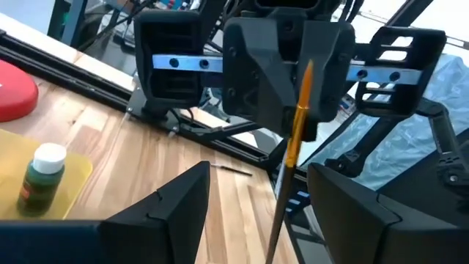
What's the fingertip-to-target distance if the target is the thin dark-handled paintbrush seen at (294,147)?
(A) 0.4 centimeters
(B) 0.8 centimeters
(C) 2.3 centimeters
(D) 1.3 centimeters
C
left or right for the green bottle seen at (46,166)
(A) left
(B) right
A
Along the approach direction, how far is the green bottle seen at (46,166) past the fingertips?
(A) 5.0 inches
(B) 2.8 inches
A
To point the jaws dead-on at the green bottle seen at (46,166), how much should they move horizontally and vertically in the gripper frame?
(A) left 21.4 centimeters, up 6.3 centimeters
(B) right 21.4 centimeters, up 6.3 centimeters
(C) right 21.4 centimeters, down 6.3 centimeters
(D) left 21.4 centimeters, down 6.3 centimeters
D
